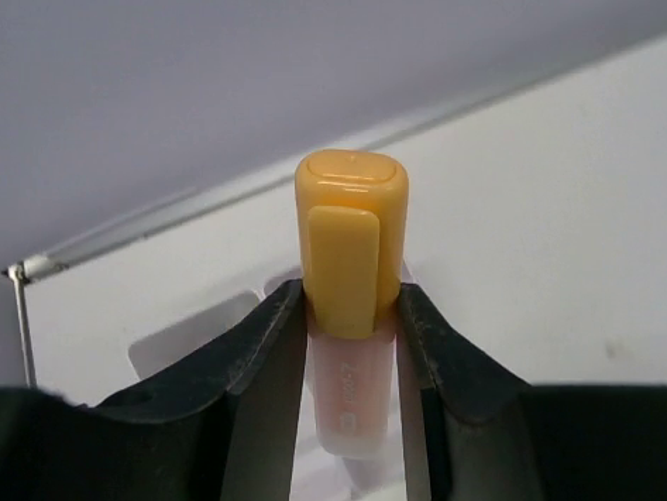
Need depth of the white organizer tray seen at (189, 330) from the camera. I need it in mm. About 385 mm
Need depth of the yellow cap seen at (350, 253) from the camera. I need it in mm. About 119 mm
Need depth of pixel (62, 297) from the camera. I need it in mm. About 548 mm
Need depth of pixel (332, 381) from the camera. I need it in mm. About 158 mm
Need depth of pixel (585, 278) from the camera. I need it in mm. About 462 mm
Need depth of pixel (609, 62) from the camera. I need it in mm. About 526 mm
